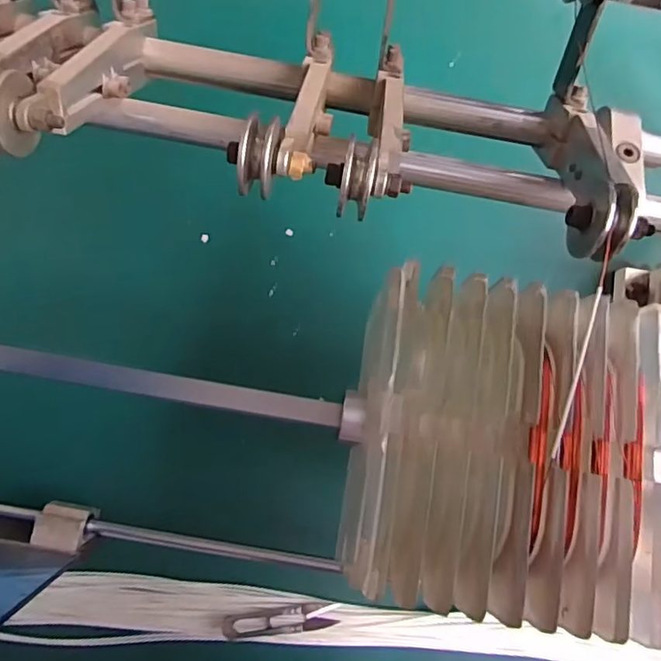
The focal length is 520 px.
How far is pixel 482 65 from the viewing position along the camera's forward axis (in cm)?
54.7

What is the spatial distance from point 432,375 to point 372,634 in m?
0.300

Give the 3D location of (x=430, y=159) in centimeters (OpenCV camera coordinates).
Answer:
(6.1, -10.4, 31.9)

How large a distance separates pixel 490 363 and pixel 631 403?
0.279 feet

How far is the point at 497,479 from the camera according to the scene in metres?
0.299

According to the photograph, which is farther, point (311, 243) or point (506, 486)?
point (311, 243)

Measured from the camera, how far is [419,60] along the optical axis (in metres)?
0.573

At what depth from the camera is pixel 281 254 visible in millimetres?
523

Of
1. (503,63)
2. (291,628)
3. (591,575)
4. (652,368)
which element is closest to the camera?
(591,575)

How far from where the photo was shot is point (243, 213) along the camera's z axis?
0.520m

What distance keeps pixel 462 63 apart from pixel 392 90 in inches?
12.39

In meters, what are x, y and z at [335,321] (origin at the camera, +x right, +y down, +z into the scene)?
(0.005, -0.009, 0.530)

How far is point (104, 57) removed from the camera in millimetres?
289

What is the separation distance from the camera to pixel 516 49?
20.66 inches

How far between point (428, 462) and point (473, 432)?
0.105ft

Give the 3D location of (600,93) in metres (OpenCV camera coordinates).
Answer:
(0.310, -0.272, 0.601)

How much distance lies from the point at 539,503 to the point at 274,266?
32.8 cm

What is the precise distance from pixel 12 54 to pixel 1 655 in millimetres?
494

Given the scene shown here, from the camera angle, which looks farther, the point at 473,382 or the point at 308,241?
the point at 308,241

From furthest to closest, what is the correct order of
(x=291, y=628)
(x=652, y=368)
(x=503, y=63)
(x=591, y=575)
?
(x=503, y=63), (x=291, y=628), (x=652, y=368), (x=591, y=575)

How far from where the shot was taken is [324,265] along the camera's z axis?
0.528m

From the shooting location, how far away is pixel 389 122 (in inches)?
10.58

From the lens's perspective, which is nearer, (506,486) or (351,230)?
(506,486)
